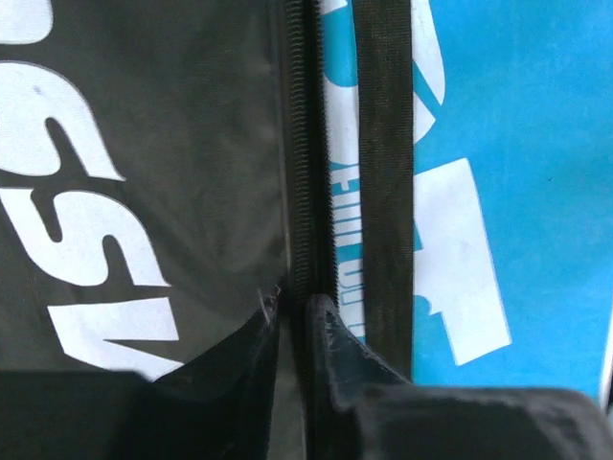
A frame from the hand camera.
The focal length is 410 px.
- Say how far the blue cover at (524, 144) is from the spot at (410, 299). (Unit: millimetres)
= 71
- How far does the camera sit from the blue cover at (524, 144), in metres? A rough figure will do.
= 0.14
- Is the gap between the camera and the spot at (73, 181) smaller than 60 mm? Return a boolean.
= false
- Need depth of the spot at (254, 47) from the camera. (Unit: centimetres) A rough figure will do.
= 14
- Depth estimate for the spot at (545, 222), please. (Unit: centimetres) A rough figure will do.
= 15
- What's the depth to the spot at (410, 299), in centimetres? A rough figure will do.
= 16
